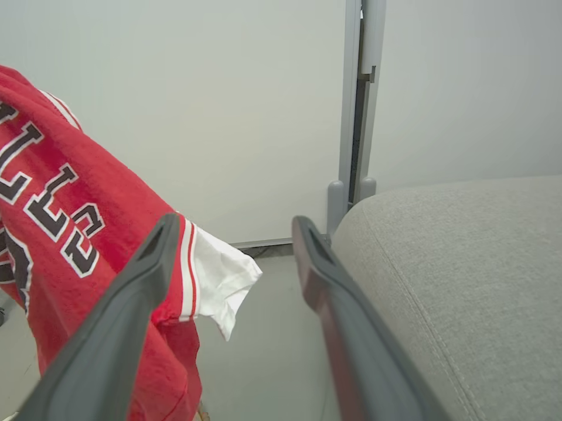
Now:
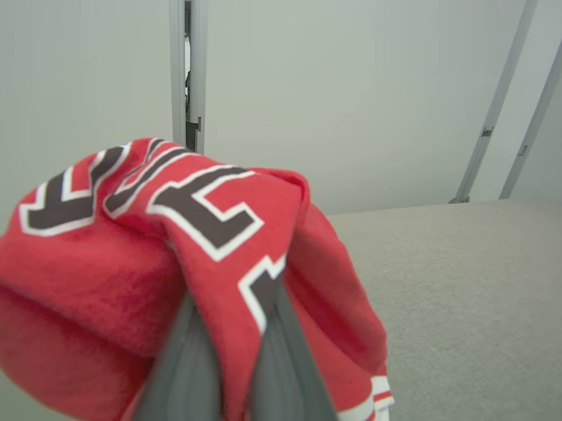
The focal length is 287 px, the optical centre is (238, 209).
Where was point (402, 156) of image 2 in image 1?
out of view
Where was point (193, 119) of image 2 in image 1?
[366, 70]
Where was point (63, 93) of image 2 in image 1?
[241, 56]
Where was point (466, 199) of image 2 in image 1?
out of view
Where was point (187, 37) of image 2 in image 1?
out of view
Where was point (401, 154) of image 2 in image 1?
out of view
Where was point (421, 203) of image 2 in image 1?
out of view
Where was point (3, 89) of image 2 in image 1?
[192, 59]
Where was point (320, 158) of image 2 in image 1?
[526, 105]
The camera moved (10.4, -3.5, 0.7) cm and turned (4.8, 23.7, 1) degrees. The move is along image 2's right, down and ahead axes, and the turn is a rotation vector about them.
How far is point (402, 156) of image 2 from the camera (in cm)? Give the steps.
In image 1: out of view, so can't triangulate
Depth by eye ~ 92.5 cm
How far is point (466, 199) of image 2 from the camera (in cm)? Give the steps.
In image 1: out of view, so can't triangulate
Depth by eye ~ 113.8 cm
